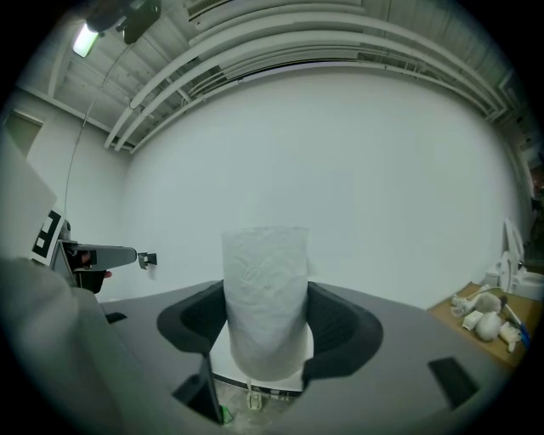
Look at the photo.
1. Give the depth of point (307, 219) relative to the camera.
0.592 metres
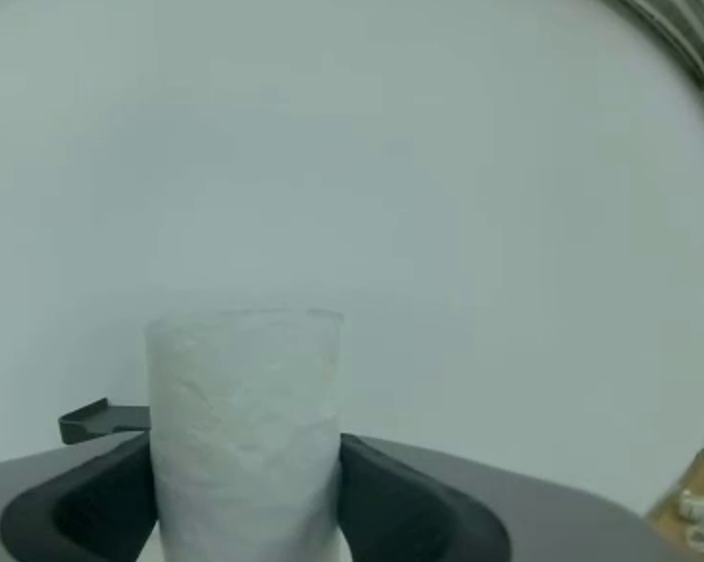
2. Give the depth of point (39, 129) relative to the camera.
0.233 metres
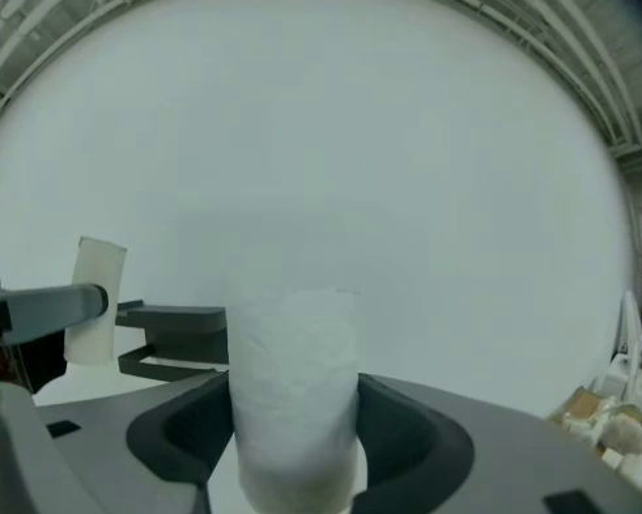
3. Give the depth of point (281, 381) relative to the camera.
0.066 metres
